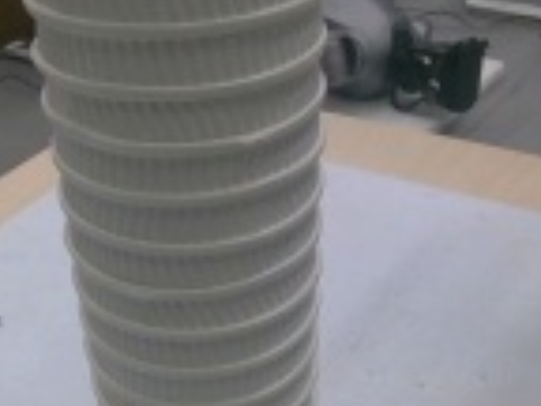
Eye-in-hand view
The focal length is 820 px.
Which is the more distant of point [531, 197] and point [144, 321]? Point [531, 197] lies farther out.
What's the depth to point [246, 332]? Point [246, 332] sits about 23.3 cm away.
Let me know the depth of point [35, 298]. 48.6 cm or so.
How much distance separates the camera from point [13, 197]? 60.8 cm from the camera.
